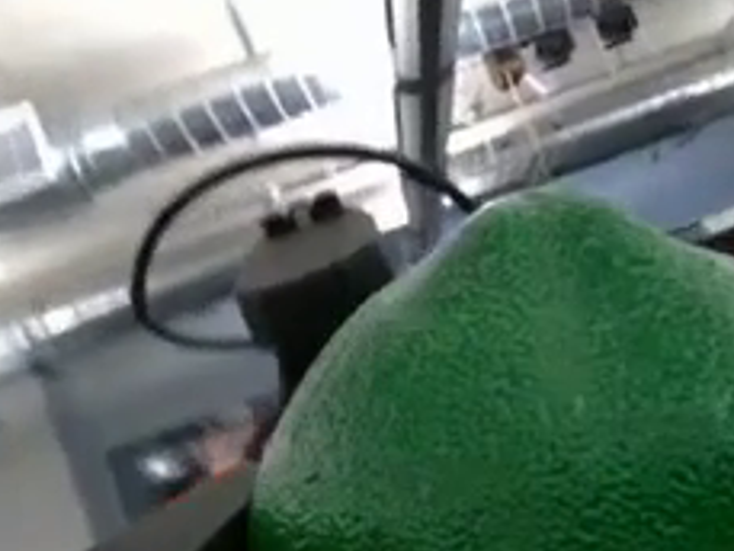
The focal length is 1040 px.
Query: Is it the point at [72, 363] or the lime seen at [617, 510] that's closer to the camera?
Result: The lime seen at [617, 510], it seems.
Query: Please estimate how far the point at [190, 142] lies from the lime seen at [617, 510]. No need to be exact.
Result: Roughly 4.3 m.
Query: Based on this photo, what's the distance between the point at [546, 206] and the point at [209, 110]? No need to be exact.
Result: Roughly 4.2 m in a straight line.
